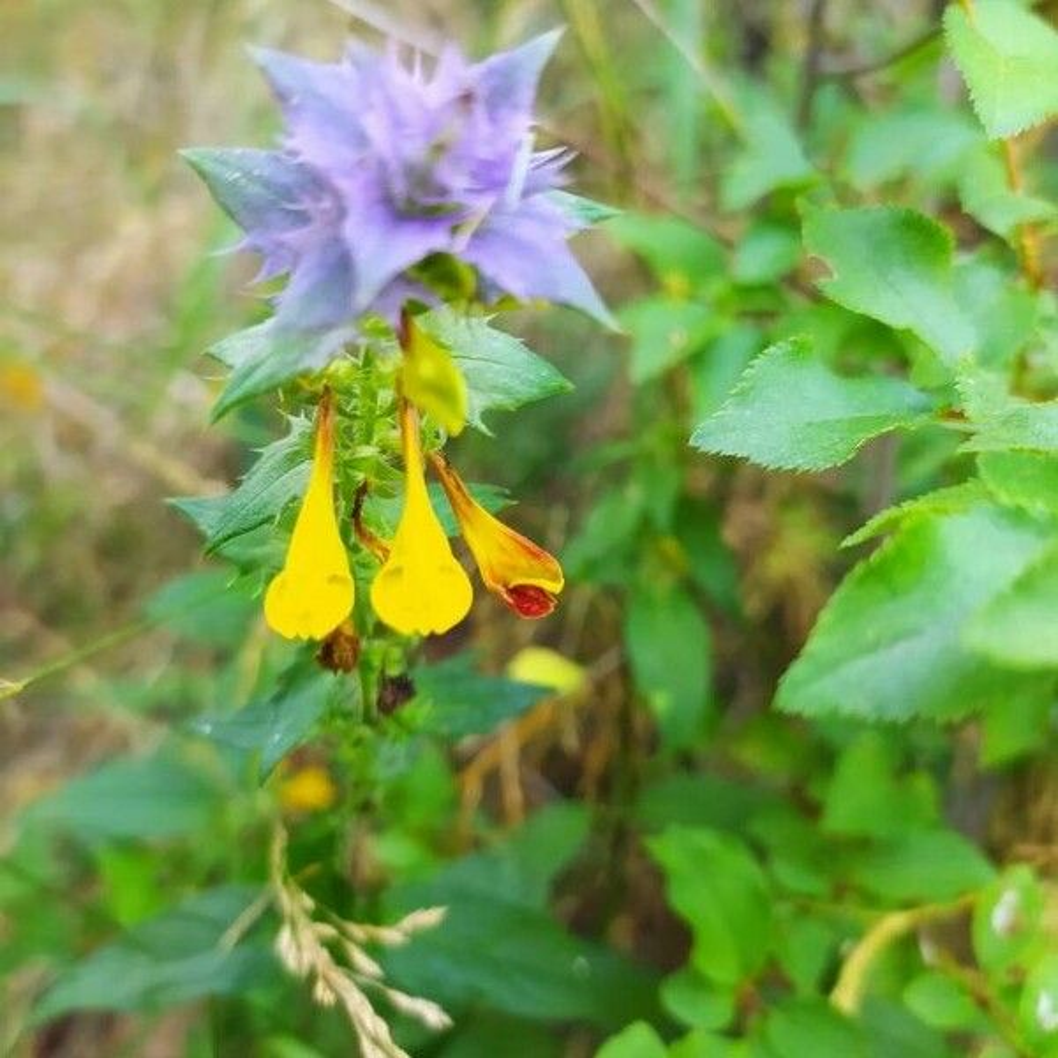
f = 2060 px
- Which sits further from the lens, the melampyrum plant or the green leaf located at (916, 623)?
= melampyrum plant
- If you measured the drooping yellow bloom located at (314, 552) with a tape, what would you get along its longest side, in millimetres? Number only.
= 20
